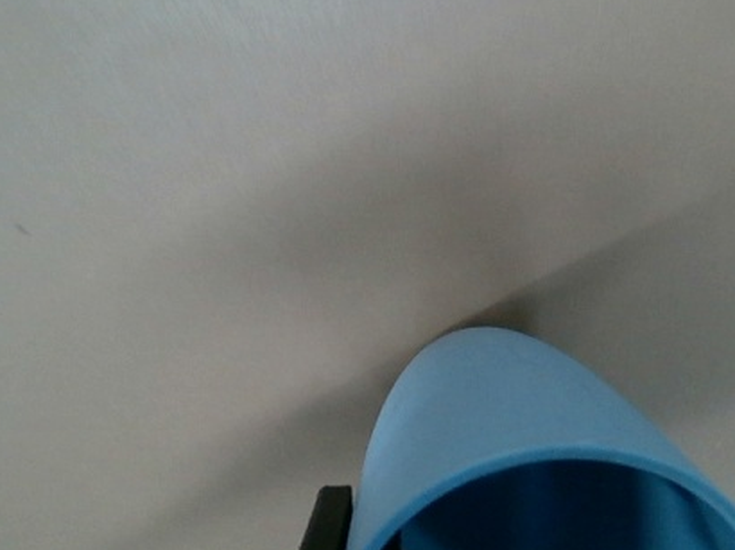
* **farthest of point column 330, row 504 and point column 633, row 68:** Point column 633, row 68.
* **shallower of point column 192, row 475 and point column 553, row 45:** Point column 553, row 45.
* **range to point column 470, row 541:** 205mm.
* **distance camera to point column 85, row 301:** 211mm.
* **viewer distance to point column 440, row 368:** 176mm.
